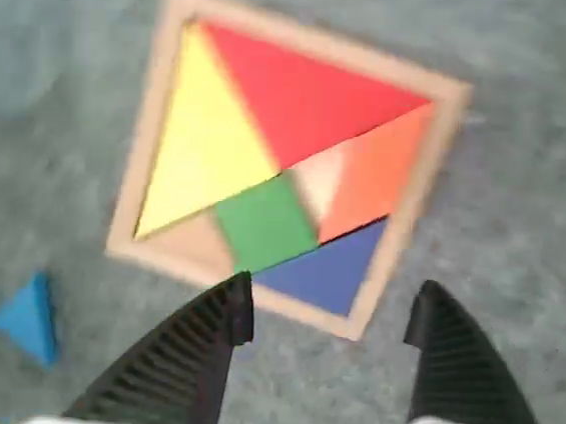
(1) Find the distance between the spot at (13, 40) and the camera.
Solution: About 20.0 cm
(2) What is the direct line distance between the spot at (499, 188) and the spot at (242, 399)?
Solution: About 16.0 cm
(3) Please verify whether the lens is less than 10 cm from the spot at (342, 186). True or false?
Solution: False
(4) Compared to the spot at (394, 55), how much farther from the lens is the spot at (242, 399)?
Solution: About 4.2 cm
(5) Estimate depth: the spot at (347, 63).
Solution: About 19.1 cm
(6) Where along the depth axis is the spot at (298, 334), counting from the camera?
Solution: About 22.3 cm
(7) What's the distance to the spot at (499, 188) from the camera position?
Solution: About 20.3 cm
